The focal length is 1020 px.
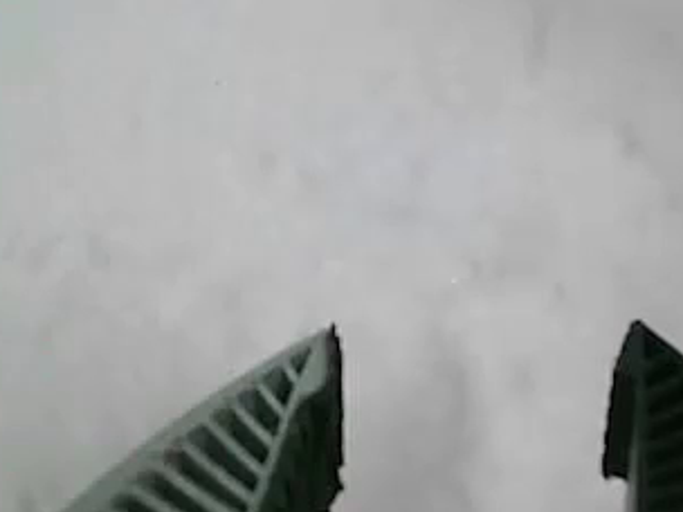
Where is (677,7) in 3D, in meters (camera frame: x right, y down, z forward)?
(0.062, -0.045, 0.182)

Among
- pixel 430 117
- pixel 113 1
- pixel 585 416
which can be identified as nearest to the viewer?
pixel 585 416

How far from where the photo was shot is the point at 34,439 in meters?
0.188

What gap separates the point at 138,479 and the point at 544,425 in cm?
8.2

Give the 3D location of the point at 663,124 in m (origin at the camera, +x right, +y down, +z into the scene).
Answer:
(0.056, -0.023, 0.176)

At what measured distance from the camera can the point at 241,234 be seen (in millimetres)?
191

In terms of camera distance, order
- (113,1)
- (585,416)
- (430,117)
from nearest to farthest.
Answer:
(585,416) → (430,117) → (113,1)

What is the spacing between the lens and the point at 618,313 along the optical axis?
0.545 feet

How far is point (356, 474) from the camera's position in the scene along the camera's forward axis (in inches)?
6.64

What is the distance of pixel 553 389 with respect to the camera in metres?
0.165

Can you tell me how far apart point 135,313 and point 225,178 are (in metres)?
0.030

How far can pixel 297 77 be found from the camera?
20.1cm

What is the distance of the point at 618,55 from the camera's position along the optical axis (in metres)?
0.183

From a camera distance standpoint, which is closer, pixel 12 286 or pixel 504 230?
pixel 504 230

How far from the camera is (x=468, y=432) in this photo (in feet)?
0.545

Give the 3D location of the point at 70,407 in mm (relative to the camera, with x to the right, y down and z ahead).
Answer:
(-48, 27, 188)

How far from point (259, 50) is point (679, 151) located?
0.085 metres

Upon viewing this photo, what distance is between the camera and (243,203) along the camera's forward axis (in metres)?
0.194

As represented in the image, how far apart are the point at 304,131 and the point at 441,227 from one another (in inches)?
1.38

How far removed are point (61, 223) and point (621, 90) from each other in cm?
11.0

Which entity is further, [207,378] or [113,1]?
[113,1]

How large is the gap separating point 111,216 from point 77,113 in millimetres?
27
